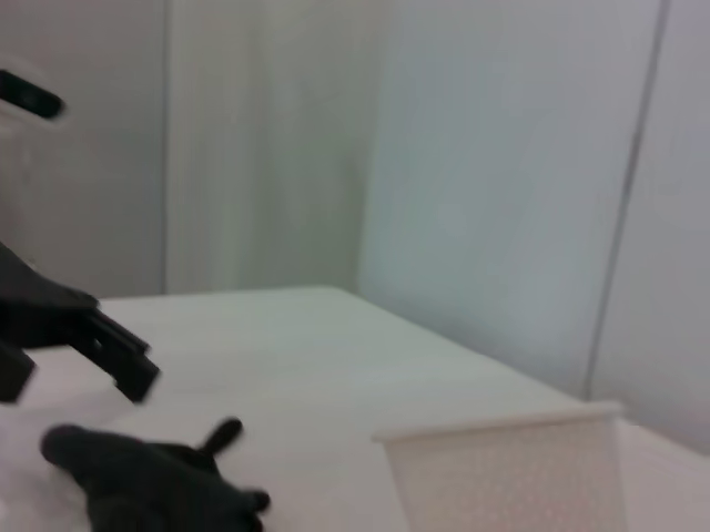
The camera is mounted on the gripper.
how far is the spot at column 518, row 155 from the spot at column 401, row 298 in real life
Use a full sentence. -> The distance from the spot at column 401, row 298 to the spot at column 518, row 155 is 243 mm.
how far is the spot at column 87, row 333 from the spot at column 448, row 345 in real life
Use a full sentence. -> The distance from the spot at column 448, row 345 to the spot at column 87, row 333 is 414 mm.
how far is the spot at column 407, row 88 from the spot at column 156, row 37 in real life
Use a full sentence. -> The distance from the spot at column 156, row 37 to the spot at column 407, row 88 is 798 mm.
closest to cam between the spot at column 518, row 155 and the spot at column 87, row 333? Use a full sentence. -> Comparing the spot at column 518, row 155 with the spot at column 87, row 333, the nearer to the camera is the spot at column 87, row 333.
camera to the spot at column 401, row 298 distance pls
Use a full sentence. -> Seen from the camera, the spot at column 401, row 298 lies at a depth of 815 mm.
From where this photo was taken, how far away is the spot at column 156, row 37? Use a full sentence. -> The spot at column 156, row 37 is at a depth of 1383 mm.
